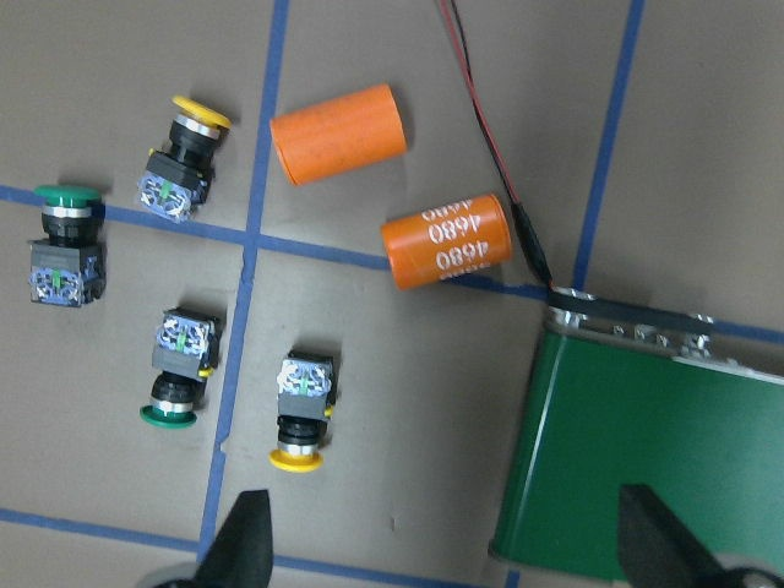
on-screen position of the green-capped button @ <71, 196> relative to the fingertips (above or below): above
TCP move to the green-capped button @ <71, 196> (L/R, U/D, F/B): left by 22.4 cm / up by 9.8 cm / forward by 21.8 cm
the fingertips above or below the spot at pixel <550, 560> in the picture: above
